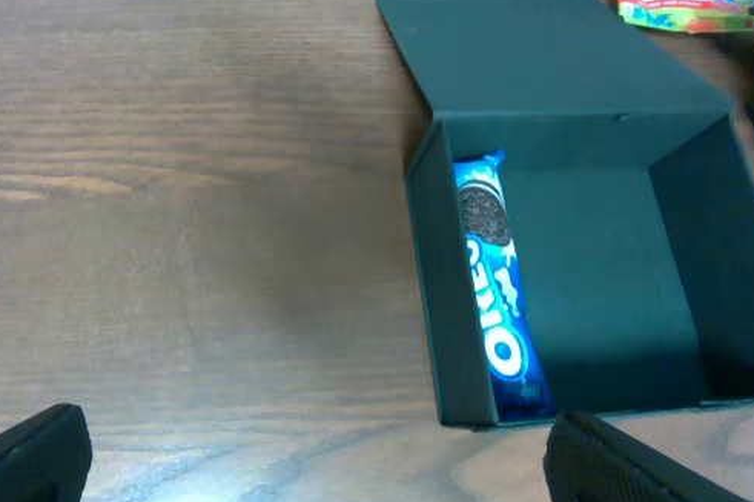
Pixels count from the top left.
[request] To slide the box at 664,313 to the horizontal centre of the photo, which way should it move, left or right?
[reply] left
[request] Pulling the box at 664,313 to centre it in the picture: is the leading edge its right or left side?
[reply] left
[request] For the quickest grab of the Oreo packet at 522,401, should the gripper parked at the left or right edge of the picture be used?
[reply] right
